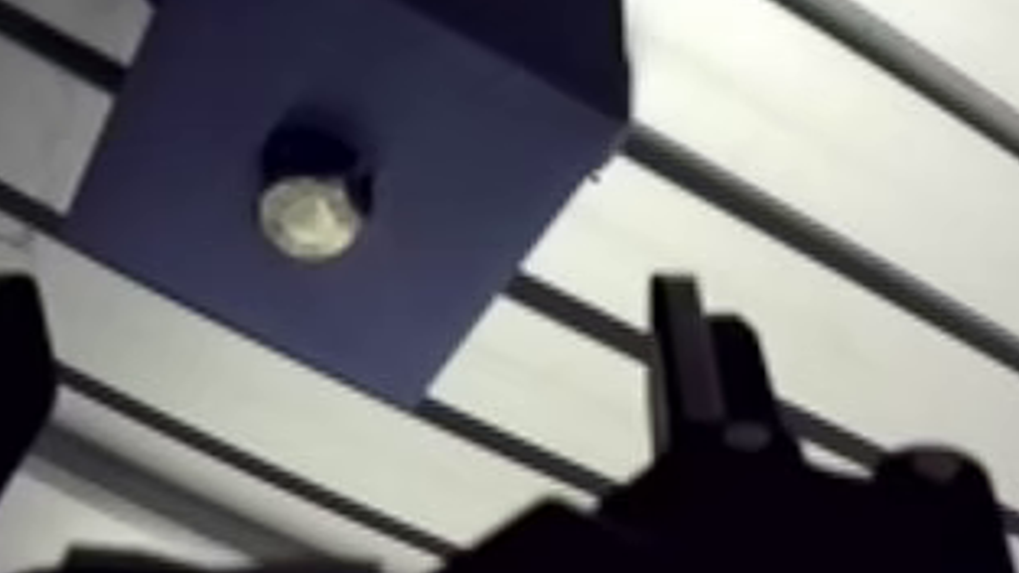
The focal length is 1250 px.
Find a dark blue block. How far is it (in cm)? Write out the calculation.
Pixel: (389, 11)
Endpoints: (165, 4), (561, 202)
Apparent size = √((561 - 165)² + (202 - 4)²) = 443 px
Actual size ≈ 7.1 cm
Distance = focal length · actual size / apparent size = 1250 · 7.1 / 443 = 20.0 cm
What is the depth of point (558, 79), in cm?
19.6
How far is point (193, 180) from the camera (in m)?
0.20
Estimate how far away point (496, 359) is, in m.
0.32
